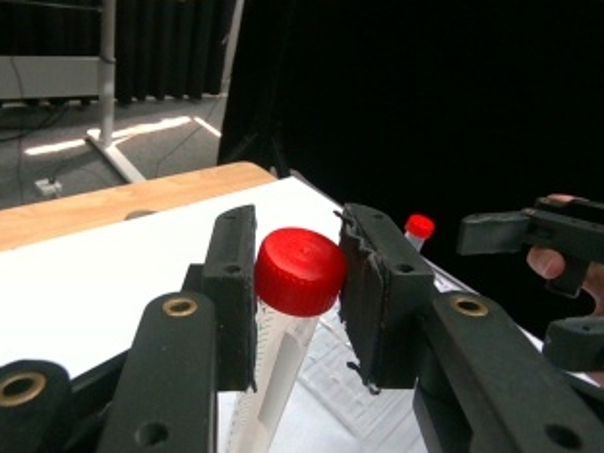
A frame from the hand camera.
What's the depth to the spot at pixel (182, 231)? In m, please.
The spot at pixel (182, 231) sits about 0.471 meters away.
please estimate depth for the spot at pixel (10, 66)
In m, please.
1.380 meters from the camera.
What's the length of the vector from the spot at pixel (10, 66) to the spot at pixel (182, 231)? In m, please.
1.399 meters or so.
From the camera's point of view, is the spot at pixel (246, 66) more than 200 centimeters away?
No.
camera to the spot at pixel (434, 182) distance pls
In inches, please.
44.3 inches from the camera.
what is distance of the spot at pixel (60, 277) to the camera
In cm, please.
36.3 centimeters or so.
